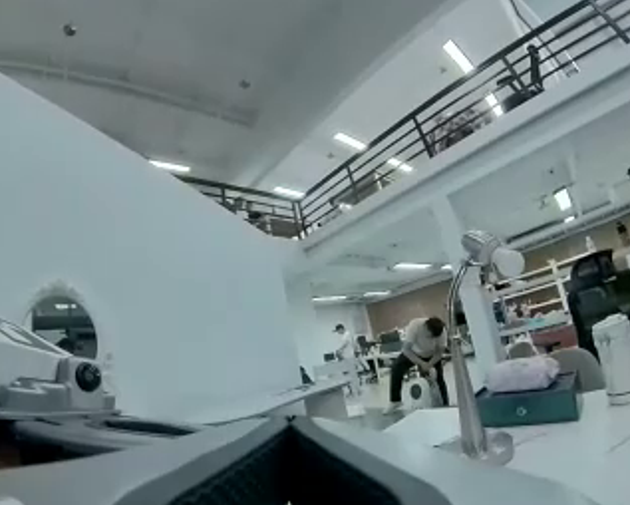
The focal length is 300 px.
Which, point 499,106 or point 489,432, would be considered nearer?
point 489,432

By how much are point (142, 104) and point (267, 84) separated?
242.6cm

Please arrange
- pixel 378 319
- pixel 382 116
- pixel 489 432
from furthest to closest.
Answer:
pixel 378 319, pixel 382 116, pixel 489 432

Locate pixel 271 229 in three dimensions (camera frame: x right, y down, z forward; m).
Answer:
(-0.755, -0.400, 5.161)

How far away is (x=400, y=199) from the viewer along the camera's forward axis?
143.24 inches

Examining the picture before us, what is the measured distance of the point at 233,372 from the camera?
196.8 centimetres

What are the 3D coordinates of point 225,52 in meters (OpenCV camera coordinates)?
(-1.478, -3.428, 4.524)

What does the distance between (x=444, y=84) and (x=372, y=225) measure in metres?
3.788

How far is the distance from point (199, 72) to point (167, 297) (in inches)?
184.46

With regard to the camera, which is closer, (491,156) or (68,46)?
(491,156)

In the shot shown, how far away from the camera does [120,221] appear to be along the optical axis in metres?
1.800

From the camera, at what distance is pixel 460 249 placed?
10.129 ft

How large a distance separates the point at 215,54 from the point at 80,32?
2254mm

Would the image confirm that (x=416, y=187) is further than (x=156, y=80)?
No

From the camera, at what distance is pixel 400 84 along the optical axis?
17.564 feet

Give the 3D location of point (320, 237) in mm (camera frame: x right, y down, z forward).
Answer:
(89, -227, 4533)

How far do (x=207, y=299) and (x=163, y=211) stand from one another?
722 mm

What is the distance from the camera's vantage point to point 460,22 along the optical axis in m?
4.149

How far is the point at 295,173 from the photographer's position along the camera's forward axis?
7.450m

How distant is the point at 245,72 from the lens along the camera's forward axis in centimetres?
496.1

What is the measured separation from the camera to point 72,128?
1.743m

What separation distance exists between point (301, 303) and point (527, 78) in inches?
205.86

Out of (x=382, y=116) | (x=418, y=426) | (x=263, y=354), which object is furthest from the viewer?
(x=382, y=116)
